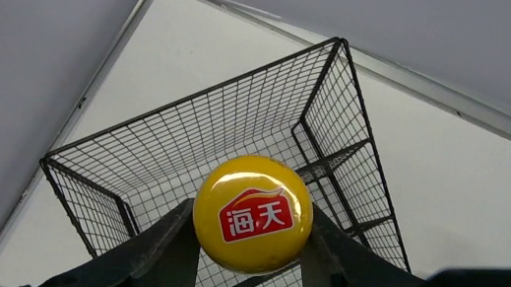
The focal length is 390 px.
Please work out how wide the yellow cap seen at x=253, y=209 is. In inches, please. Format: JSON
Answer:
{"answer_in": 1.3}
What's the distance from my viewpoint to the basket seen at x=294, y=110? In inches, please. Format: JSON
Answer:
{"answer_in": 19.9}
